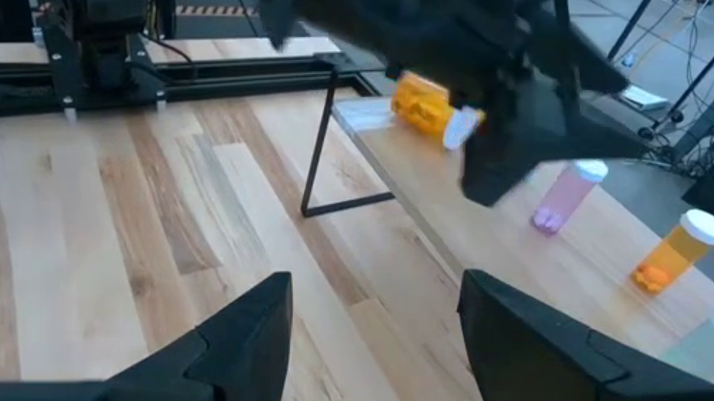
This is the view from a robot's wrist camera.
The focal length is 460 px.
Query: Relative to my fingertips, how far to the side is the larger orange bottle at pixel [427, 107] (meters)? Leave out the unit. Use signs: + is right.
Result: +0.071
